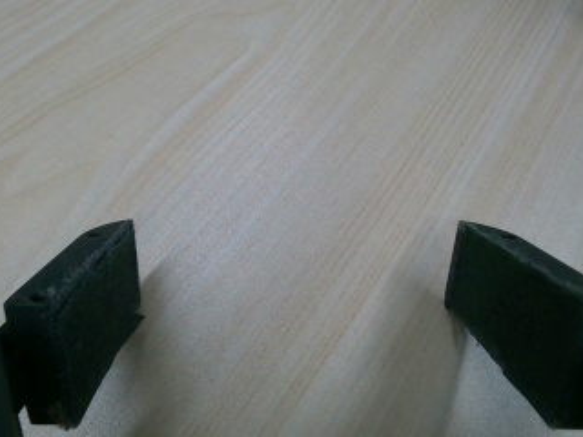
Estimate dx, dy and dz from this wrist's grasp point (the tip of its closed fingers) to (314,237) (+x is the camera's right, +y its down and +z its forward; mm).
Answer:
(6, -2, 0)

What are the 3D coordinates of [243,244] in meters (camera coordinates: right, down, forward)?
(-0.014, 0.007, 0.111)

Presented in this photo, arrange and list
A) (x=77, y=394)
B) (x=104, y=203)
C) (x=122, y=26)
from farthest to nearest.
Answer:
1. (x=122, y=26)
2. (x=104, y=203)
3. (x=77, y=394)

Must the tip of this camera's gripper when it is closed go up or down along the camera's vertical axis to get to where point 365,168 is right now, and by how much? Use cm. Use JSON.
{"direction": "up", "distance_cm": 2.3}

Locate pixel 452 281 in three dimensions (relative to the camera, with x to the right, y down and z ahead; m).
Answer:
(0.037, 0.015, 0.096)

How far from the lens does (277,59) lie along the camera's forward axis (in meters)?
0.148

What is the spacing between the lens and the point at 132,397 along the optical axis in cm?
9.0

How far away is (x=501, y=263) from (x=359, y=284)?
0.127 ft

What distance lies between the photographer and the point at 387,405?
9.5 cm

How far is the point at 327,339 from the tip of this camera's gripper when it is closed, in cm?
2.8

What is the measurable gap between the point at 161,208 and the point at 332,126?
0.063 metres

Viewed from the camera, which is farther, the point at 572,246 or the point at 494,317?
the point at 572,246

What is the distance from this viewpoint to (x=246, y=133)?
130 mm

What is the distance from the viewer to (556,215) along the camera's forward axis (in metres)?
0.125

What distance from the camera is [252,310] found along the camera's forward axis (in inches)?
4.05

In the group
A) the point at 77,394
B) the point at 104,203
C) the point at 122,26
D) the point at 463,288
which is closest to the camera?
the point at 77,394

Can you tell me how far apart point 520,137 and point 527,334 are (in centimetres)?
8.9

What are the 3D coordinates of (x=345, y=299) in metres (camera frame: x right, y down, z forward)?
(0.014, 0.022, 0.106)

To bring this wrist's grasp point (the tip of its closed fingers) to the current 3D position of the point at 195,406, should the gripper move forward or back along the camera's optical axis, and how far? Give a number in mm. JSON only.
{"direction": "back", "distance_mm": 23}

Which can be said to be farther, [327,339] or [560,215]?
[560,215]

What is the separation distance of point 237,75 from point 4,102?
8.2 centimetres

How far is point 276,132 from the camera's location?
131 mm

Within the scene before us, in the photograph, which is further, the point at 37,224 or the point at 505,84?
the point at 505,84

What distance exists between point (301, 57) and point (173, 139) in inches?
2.33

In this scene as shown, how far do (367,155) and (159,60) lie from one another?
8.4 cm

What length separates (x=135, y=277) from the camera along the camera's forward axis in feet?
0.276

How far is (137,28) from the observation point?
15.1 centimetres
